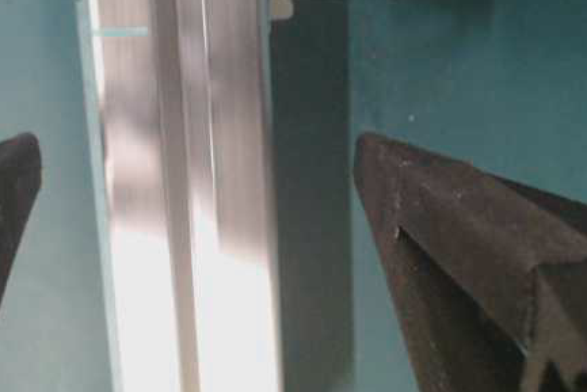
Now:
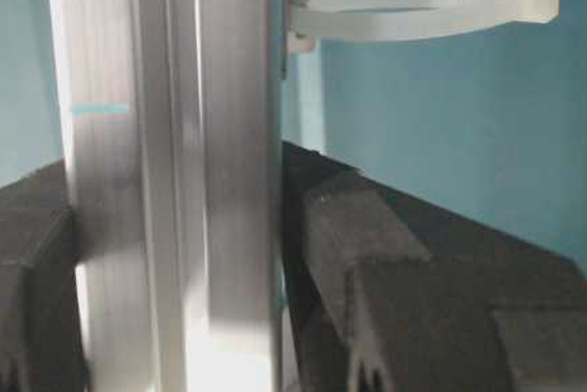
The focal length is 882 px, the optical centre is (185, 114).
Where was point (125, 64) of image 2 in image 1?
moved
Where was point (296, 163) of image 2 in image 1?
on the gripper
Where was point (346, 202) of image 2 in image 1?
on the gripper
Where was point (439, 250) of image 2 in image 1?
on the gripper
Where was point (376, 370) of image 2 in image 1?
on the gripper
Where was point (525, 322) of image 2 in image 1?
on the gripper
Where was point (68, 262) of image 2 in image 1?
on the gripper
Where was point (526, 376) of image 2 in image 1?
on the gripper
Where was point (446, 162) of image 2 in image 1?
out of view
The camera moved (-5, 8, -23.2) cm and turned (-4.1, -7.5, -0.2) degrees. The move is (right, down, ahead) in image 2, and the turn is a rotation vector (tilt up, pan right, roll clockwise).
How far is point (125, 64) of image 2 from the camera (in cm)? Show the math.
Match in image 1: it moved, so can't triangulate
Estimated depth ≈ 11.7 cm
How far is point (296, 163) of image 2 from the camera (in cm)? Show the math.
Match in image 1: it moves with the camera, so can't triangulate
Estimated depth ≈ 12.8 cm
